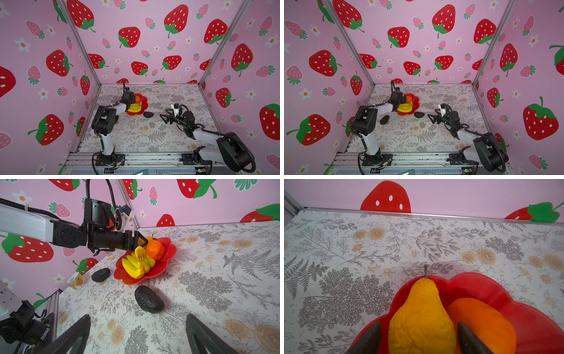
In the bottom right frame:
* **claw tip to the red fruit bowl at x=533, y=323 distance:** 14.4 cm
